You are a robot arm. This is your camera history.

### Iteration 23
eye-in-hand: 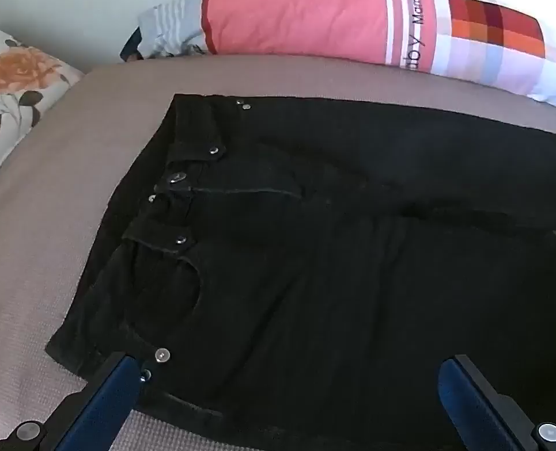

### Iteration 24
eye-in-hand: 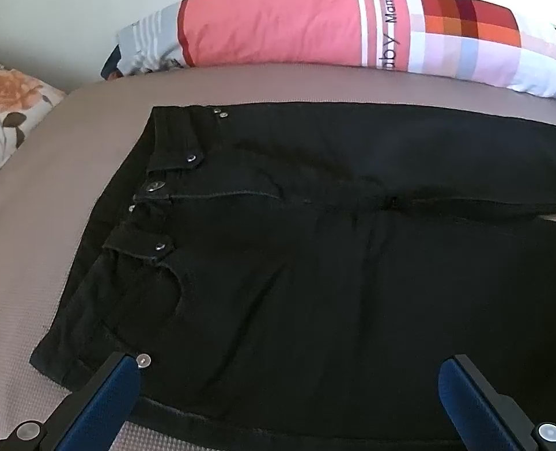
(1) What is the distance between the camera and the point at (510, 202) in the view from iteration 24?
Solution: Looks like 29.6 cm.
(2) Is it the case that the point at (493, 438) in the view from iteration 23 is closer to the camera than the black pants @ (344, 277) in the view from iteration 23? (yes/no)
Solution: yes
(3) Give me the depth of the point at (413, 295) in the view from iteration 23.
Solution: Approximately 24.7 cm.
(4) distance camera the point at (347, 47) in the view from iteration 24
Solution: Close to 49.4 cm.
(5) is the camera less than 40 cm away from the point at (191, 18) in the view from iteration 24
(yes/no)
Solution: no
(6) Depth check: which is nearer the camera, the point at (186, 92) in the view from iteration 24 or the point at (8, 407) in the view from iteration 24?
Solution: The point at (8, 407) in the view from iteration 24 is in front.
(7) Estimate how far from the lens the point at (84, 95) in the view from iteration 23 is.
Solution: About 50.6 cm.
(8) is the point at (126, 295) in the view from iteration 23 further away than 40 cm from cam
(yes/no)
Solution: no
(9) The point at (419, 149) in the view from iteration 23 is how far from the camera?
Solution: Roughly 35.7 cm.
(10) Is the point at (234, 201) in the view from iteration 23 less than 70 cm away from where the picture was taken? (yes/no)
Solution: yes
